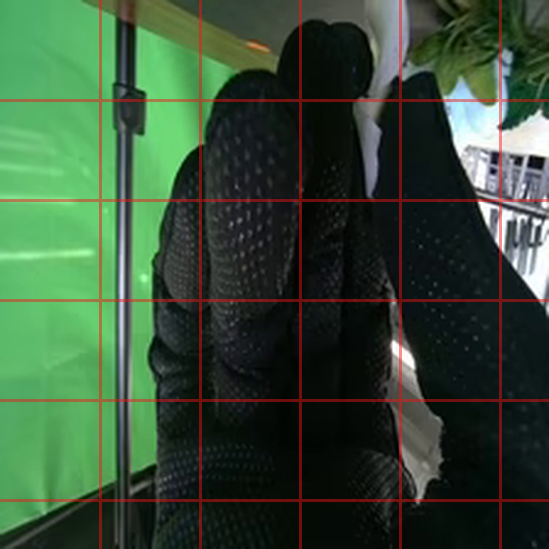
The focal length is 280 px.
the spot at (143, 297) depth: 1152 mm
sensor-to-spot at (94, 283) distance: 1017 mm
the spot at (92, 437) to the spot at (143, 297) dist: 370 mm
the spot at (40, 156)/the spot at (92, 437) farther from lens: the spot at (92, 437)
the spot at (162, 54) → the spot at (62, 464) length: 960 mm
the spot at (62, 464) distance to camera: 1050 mm
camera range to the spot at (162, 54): 1045 mm
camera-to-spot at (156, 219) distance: 1143 mm
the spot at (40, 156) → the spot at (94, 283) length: 286 mm
